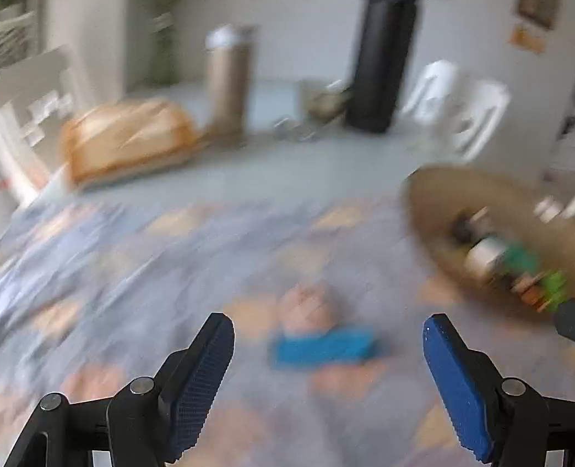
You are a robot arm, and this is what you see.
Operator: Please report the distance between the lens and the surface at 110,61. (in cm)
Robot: Approximately 71 centimeters.
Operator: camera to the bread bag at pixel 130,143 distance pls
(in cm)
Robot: Approximately 41 centimeters.
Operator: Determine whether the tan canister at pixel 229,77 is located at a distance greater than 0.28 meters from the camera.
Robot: Yes.
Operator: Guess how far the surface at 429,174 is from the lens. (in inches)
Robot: Approximately 15 inches.
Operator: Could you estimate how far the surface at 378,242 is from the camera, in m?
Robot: Approximately 0.37 meters.
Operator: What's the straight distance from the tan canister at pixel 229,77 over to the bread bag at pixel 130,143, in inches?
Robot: Approximately 7 inches.
